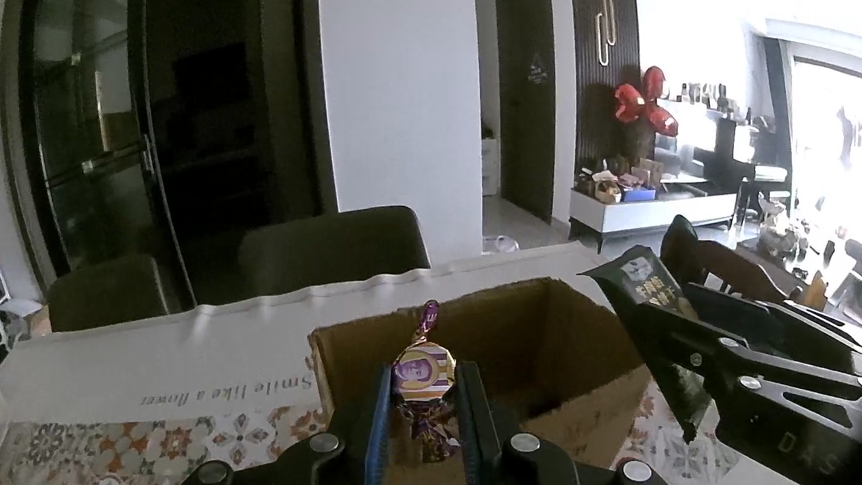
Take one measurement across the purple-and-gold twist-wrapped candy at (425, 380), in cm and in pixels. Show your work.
Physical size: about 1.9 cm
Opposite edges: (393, 382), (454, 380)
Size in pixels = sqrt((454 - 393)^2 + (382 - 380)^2) = 61 px
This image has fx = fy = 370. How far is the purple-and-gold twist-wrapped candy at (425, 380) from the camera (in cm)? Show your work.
Depth = focal length * physical size / size in pixels = 370 * 1.9 / 61 = 11.5 cm
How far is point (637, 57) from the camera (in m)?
2.124
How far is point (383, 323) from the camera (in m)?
0.301
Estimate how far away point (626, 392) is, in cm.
22.2
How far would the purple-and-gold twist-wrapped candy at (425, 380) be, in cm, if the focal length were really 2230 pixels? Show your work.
Depth = focal length * physical size / size in pixels = 2230 * 1.9 / 61 = 69.5 cm
